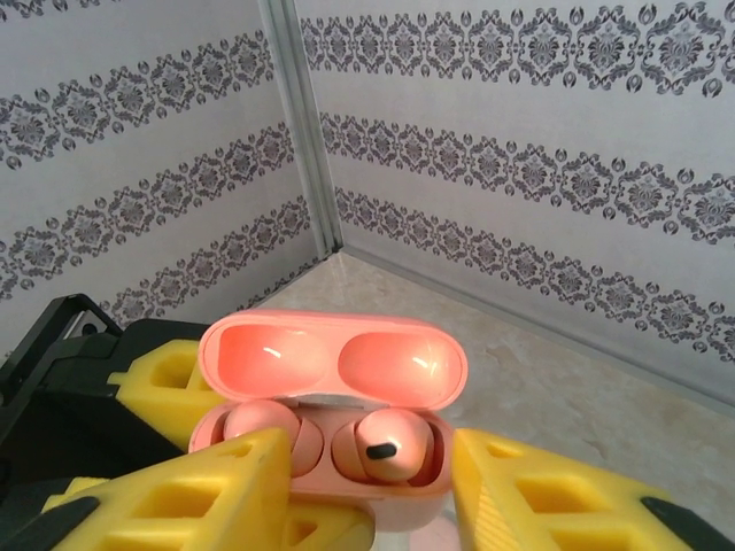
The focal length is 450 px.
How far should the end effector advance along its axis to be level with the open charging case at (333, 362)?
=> 14 mm
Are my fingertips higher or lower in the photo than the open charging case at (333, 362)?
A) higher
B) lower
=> B)
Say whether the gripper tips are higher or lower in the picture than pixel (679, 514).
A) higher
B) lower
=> A)
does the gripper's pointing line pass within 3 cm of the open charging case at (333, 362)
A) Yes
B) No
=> A)
